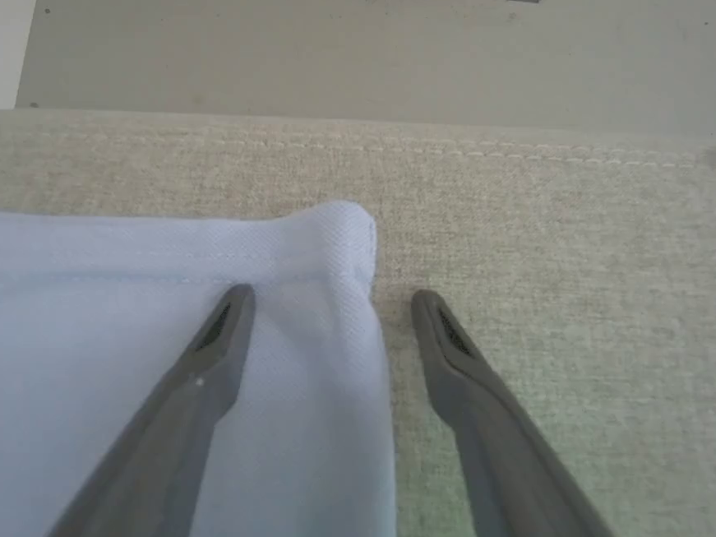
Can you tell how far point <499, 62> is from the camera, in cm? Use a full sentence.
The distance between the lens and point <499, 62> is 51.6 centimetres.
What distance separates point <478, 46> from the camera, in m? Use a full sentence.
Relative to the camera, point <478, 46> sits at a depth of 0.517 metres.
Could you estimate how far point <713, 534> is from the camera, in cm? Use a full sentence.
From the lens, point <713, 534> is about 10.6 centimetres away.
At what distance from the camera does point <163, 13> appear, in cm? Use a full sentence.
Relative to the camera, point <163, 13> sits at a depth of 48.1 centimetres.
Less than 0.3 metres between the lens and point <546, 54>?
No.
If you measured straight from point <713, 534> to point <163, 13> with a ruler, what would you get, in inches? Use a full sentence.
The vector from point <713, 534> to point <163, 13> has a length of 25.2 inches.
